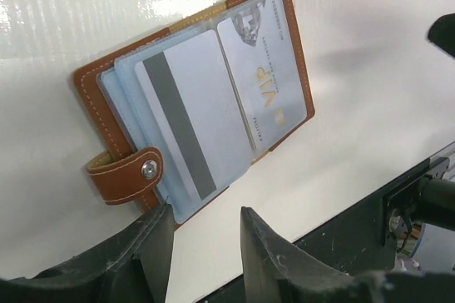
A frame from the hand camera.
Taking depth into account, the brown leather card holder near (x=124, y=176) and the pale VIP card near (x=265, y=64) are 12.0 centimetres apart.
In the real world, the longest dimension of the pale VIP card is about 9.1 centimetres.
